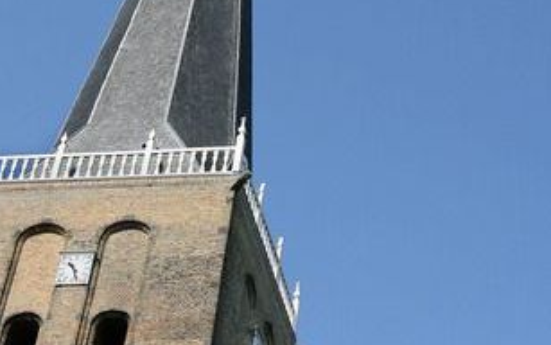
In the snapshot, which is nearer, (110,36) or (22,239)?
(22,239)

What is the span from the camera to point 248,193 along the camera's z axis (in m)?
27.2

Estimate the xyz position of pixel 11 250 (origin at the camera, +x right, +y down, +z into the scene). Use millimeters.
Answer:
(-4759, 1406, 26430)

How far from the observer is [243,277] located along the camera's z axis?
2684cm

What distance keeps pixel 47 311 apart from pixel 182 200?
309cm

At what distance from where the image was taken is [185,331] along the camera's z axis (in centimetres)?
2450

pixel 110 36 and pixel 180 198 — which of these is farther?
pixel 110 36

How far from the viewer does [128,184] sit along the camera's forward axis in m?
26.9

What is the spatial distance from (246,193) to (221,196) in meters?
0.97

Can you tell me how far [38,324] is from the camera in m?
25.6

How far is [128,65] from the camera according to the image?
30.4m

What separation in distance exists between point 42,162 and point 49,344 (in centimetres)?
431

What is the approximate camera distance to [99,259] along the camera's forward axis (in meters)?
26.0

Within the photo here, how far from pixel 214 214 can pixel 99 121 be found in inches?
180

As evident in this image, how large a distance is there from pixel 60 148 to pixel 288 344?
6.35m

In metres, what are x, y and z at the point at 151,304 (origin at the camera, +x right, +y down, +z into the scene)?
(-2.12, 2.25, 25.08)

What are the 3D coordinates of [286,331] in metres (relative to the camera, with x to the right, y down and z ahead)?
(0.22, 3.26, 30.25)

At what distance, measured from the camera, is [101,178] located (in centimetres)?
2713

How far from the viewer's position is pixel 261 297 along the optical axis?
28208mm

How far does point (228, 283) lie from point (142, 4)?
28.4 feet
